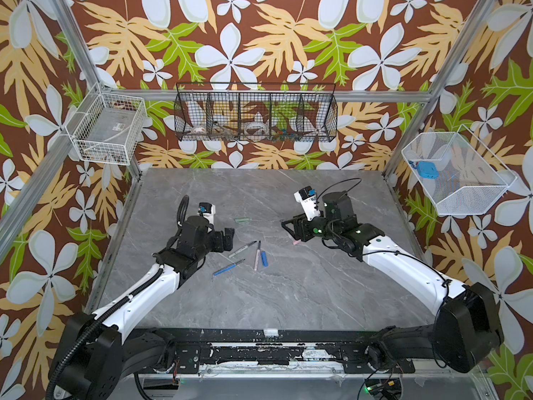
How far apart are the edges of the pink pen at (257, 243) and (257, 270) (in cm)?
10.3
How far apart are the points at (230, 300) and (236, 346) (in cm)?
13.6
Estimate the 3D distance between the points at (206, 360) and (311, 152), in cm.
89.6
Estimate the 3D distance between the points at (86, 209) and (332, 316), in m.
0.89
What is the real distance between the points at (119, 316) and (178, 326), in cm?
42.1
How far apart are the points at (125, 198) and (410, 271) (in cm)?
111.6
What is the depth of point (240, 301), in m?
0.86
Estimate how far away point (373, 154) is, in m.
1.19
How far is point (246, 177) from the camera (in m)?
1.24
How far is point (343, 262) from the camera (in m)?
0.95
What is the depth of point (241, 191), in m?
1.17
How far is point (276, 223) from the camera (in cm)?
106.0
